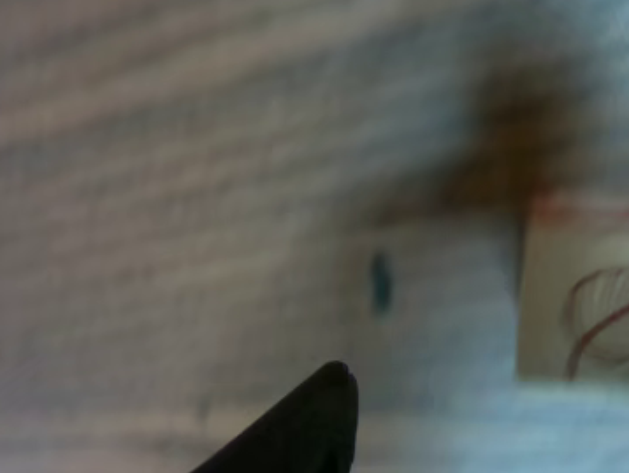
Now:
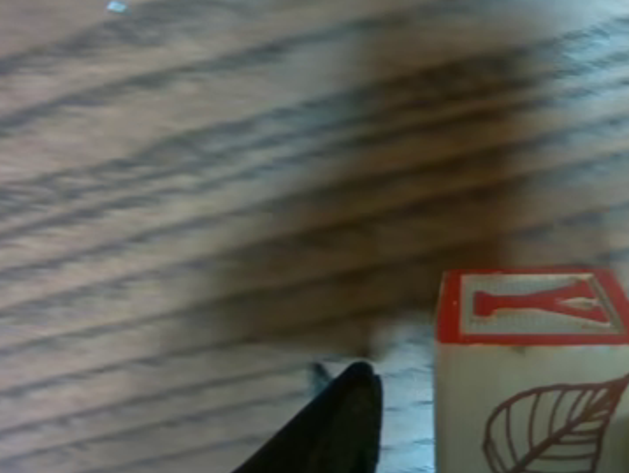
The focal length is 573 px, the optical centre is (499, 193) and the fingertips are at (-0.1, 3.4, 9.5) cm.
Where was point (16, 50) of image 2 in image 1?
[152, 1]
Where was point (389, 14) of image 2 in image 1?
out of view
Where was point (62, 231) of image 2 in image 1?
[182, 140]
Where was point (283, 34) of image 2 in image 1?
out of view
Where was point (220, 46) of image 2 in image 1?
out of view
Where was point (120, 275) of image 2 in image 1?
[229, 175]
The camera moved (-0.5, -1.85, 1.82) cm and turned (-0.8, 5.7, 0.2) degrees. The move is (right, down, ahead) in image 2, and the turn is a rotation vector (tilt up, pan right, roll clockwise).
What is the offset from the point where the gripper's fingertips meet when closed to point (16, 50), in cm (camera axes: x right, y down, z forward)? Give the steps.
Match in image 1: (152, 1)
Lens distortion: small
With the camera's turn undone = (152, 1) rotated by (0.8, -5.7, -0.2) degrees = (66, -20)
Parallax in y = -20 - 50 = -70 px
Pixels from centre = -20 - 193 = -213 px
Depth = (focal length * move down - pixels from centre * move ahead) / parallax = (573 * (-1.85) - (-213) * 1.82) / (-70) = (-1060.05 - (-387.66)) / (-70) = -672.39 / (-70) = 9.6 cm
Right of the camera = (x - centre x) * depth / focal length = (16 - 499) * 9.6 / 573 = -8.1 cm
Down from the camera = (y - centre y) * depth / focal length = (50 - 193) * 9.6 / 573 = -2.4 cm
Offset = (right, down, depth) - fingertips = (-8.1, -2.4, 9.6) - (-0.1, 3.4, 9.5) = (-8.0, -5.8, 0.1) cm
Between the fingers? no
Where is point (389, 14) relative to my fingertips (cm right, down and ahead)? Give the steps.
Match in image 1: out of view, so can't triangulate
Estimated depth ≈ 9.2 cm
Right of the camera = (x - centre x) * depth / focal length = (389 - 499) * 9.2 / 573 = -1.8 cm
Down from the camera = (y - centre y) * depth / focal length = (14 - 193) * 9.2 / 573 = -2.9 cm
Offset = (right, down, depth) - fingertips = (-1.8, -2.9, 9.2) - (-0.1, 3.4, 9.5) = (-1.7, -6.3, -0.3) cm
Between the fingers? no
